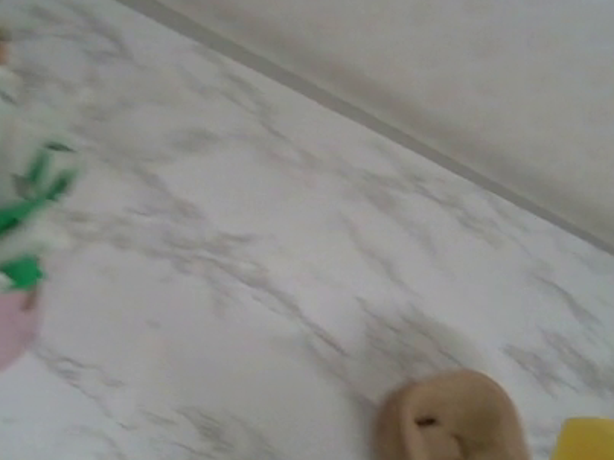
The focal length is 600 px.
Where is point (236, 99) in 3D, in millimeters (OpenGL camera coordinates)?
(-67, 123, -570)

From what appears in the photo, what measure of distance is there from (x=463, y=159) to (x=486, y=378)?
27.2cm

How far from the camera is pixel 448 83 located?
58.5cm

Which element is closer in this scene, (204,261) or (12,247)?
(12,247)

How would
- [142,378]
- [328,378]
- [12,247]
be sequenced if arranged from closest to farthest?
1. [12,247]
2. [142,378]
3. [328,378]

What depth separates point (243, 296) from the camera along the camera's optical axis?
0.488m

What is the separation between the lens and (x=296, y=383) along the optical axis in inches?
18.69

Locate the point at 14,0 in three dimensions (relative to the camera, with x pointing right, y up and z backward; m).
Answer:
(-0.261, 0.205, -0.521)

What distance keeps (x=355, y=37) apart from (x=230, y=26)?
12.6cm

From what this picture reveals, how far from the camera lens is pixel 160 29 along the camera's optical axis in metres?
0.571

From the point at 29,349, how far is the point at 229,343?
5.82 inches

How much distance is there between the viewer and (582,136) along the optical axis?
0.590 metres

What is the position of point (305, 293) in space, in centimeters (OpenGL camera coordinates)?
(-0.2, -5.5, -51.2)

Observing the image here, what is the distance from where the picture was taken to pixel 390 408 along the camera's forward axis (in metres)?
0.426

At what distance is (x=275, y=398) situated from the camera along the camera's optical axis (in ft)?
1.517

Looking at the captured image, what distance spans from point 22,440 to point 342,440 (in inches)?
9.35

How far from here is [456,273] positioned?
585 millimetres

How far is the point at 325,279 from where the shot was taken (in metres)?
0.525

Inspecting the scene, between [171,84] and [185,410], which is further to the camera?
[171,84]

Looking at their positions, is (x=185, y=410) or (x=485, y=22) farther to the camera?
(x=485, y=22)

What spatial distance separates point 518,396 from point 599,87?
28.3 cm

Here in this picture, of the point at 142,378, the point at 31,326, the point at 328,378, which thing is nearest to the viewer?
the point at 31,326

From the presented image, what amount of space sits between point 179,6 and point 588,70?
15.01 inches
